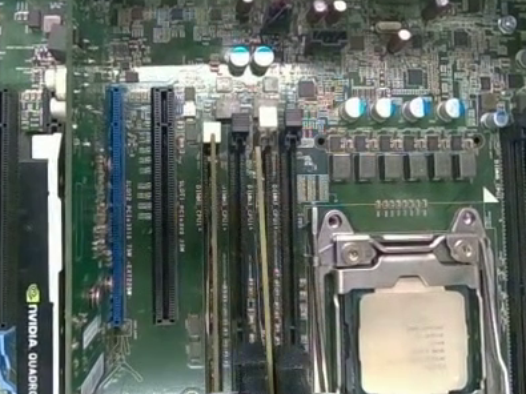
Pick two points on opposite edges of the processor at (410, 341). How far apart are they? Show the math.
True size ~ 4.4 cm
Opposite edges: (357, 341), (468, 341)
Size in pixels = 468 - 357 = 111 px
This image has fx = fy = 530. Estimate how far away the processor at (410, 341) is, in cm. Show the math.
Distance from the camera = focal length * true size / size in pixels = 530 * 4.4 / 111 = 21.0 cm
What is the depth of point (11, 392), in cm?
18.3
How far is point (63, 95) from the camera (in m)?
0.14
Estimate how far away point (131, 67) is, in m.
0.21
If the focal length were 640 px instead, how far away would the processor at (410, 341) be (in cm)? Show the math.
Distance from the camera = focal length * true size / size in pixels = 640 * 4.4 / 111 = 25.4 cm
